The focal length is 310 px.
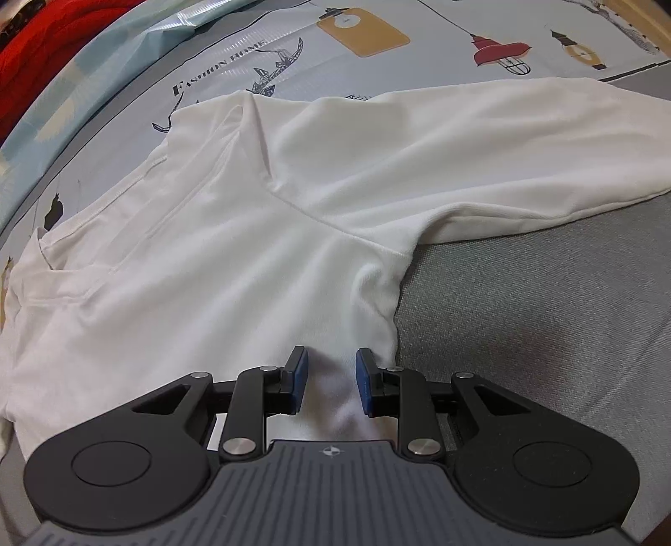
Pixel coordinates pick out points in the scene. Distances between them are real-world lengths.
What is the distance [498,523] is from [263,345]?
15.9 centimetres

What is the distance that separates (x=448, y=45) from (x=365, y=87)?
11.1 centimetres

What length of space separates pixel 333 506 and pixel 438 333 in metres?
0.136

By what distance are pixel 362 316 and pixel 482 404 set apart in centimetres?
10.2

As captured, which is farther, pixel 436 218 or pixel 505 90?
pixel 505 90

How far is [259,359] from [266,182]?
117 millimetres

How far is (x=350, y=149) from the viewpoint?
0.688ft

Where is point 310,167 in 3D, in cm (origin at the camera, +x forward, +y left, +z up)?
(20.9, 1.6, 8.0)

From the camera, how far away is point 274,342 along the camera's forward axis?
17.8 cm

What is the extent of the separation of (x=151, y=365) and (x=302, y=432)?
11.5 centimetres

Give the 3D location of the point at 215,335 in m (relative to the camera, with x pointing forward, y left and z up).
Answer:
(0.188, 0.074, -0.033)

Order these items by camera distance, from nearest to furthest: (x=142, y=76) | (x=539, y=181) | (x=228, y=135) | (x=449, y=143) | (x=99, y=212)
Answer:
(x=539, y=181) < (x=449, y=143) < (x=228, y=135) < (x=99, y=212) < (x=142, y=76)

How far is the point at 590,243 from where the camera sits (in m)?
0.157

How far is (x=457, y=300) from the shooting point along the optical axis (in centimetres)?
16.9

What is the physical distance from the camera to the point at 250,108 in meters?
0.223

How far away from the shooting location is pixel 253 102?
0.228 m

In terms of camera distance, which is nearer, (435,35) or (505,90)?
(505,90)

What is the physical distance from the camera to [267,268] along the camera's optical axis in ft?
0.624

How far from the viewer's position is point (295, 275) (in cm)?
18.6

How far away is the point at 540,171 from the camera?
0.170 meters

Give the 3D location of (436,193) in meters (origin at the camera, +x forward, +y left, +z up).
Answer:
(0.179, -0.063, 0.055)

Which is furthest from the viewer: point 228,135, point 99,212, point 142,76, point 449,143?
point 142,76

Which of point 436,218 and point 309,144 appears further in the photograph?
point 309,144
